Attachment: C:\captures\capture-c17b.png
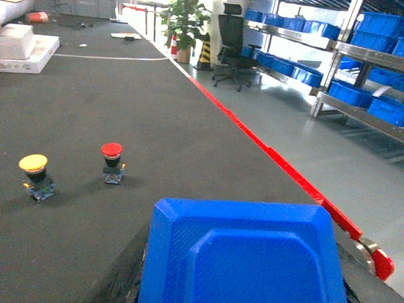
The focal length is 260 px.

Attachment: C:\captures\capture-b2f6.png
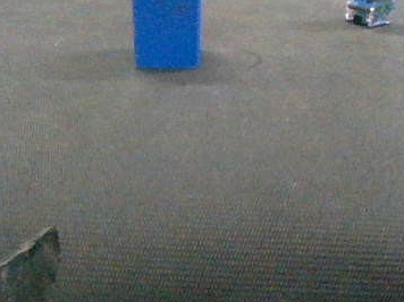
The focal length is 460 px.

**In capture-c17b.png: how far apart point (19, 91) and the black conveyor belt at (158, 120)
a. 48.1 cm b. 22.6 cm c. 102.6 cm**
a

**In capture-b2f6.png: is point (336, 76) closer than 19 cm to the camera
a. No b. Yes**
a

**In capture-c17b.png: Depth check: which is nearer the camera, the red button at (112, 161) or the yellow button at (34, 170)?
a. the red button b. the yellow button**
b

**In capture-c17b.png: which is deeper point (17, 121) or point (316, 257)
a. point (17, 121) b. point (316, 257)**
a

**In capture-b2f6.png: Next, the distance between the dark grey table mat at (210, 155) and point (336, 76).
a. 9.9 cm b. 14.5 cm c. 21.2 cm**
b

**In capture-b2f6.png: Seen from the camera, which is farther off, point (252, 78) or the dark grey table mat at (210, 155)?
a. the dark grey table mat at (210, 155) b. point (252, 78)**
b

